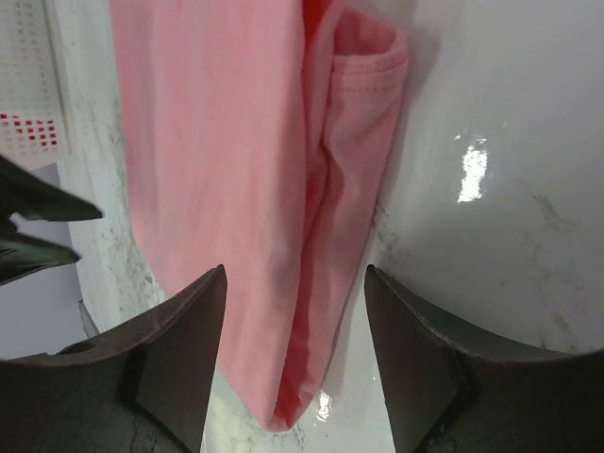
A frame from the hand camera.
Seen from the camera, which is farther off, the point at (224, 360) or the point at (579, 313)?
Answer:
It would be the point at (224, 360).
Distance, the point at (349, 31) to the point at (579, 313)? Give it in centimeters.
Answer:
11.0 centimetres or so.
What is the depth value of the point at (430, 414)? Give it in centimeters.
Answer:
It's 7.9 centimetres away.
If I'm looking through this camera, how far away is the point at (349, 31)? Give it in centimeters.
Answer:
It's roughly 12.3 centimetres from the lens.
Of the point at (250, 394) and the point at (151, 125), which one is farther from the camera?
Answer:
The point at (151, 125).
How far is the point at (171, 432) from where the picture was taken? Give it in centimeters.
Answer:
It's about 8.7 centimetres away.
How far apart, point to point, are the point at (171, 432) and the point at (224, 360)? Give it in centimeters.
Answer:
About 12.0 centimetres apart.
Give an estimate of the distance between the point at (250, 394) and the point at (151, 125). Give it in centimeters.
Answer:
Looks like 18.6 centimetres.
